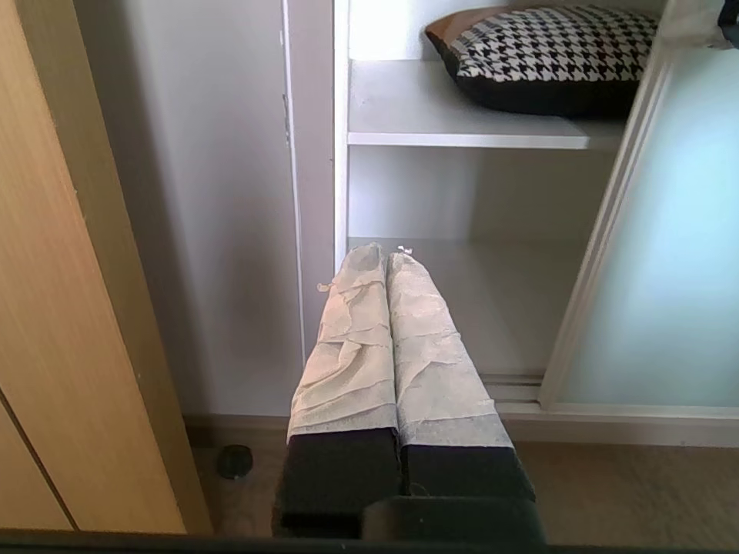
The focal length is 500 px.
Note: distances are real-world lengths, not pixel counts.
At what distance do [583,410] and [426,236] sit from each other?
598 mm

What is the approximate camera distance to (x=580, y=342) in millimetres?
814

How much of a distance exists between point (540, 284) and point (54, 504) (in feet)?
3.37

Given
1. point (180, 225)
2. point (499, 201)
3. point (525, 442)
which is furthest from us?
point (499, 201)

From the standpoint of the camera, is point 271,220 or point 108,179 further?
point 271,220

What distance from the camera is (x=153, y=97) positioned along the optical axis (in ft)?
1.79

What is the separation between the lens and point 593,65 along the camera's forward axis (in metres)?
0.71

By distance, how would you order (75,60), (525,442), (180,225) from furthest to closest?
1. (525,442)
2. (180,225)
3. (75,60)

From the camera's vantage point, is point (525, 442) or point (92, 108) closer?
point (92, 108)

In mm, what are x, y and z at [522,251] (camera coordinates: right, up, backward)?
(378, 65, -1291)

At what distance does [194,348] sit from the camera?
756 millimetres

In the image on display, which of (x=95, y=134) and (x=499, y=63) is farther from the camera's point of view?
(x=499, y=63)

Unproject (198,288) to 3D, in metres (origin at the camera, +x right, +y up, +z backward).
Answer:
(-0.242, -0.016, -0.694)

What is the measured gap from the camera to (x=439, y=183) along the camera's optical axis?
4.103ft

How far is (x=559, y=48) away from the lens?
716 mm

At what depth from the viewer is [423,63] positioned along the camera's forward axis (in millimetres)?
1069

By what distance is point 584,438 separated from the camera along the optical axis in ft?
3.01

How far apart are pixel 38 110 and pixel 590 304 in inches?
28.85

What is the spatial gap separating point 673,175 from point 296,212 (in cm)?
47.7

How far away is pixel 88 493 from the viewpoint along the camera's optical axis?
49.6cm

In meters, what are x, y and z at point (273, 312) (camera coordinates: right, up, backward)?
(-0.140, -0.050, -0.721)

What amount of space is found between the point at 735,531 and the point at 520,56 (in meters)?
0.79

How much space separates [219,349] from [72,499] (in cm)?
29.0
